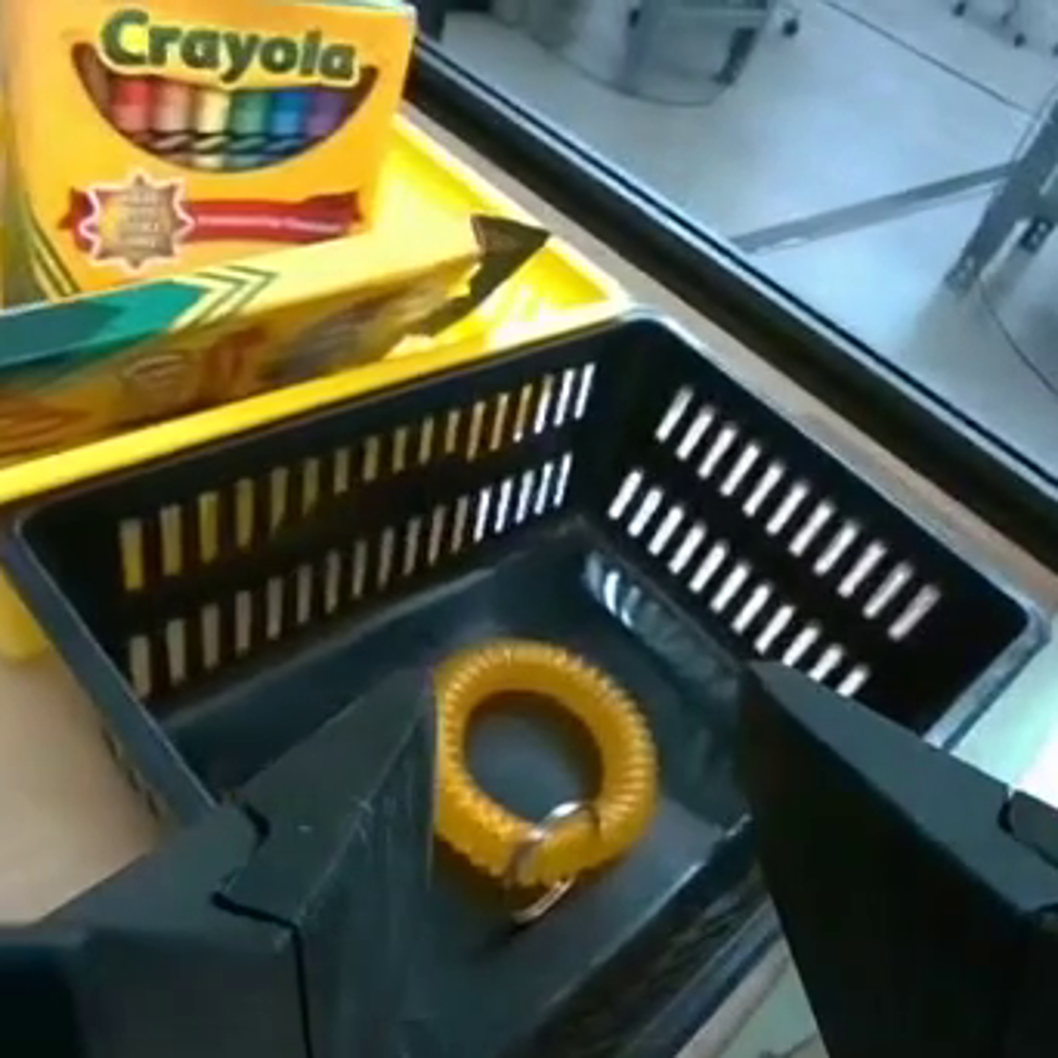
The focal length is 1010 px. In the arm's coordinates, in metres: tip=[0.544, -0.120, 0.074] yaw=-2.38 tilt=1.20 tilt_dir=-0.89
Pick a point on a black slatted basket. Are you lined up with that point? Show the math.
Black slatted basket: pixel (459, 511)
Where the gripper would land if lowered vertically: (468, 1019)
Gap right in the image ≈ -0.011 m
Gap up in the image ≈ 0.097 m
Image right, in the arm's axes = (cos(yaw), sin(yaw)) = (cos(-2.38), sin(-2.38)) = (-0.724, -0.690)
Image up, in the arm's axes = (-sin(yaw), cos(yaw)) = (0.690, -0.724)
Move = gap right · image right + gap up · image up = -0.011 · (-0.724, -0.690) + 0.097 · (0.690, -0.724) = (0.075, -0.063) m
Target = tip + move = (0.544, -0.120) + (0.075, -0.063) = (0.619, -0.183) m
Distance to move = √(0.075² + (-0.063)²) = 0.098 m
Lined up (within 0.02 m)? 0.098 ≥ 0.02, so no
